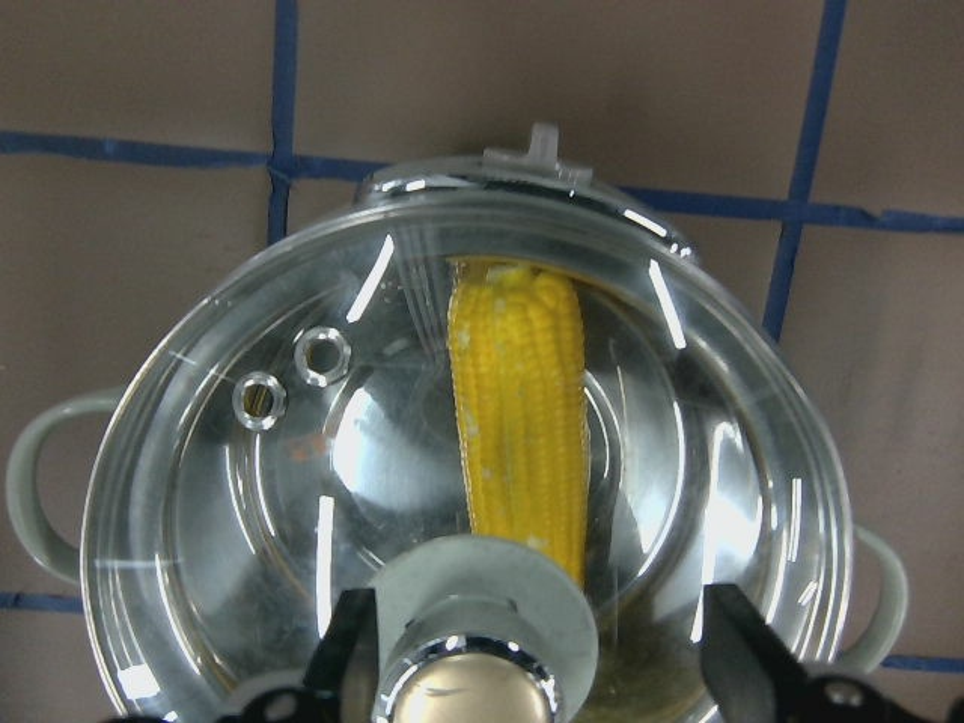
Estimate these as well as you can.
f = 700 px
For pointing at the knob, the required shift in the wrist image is down.
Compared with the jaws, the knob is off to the left.
